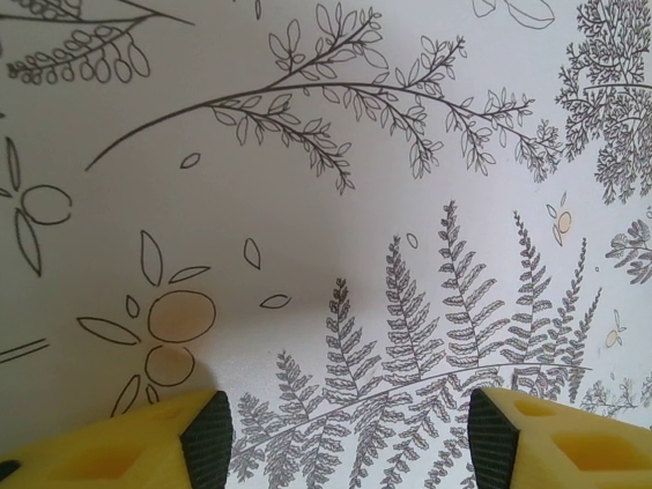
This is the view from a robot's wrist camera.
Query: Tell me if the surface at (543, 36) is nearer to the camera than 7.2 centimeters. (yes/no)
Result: No
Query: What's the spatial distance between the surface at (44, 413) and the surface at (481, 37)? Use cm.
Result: 12.4 centimeters
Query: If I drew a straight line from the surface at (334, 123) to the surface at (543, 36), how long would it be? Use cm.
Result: 7.3 centimeters
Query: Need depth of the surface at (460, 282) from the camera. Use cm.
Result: 12.8 centimeters
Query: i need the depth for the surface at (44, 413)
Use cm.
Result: 7.9 centimeters
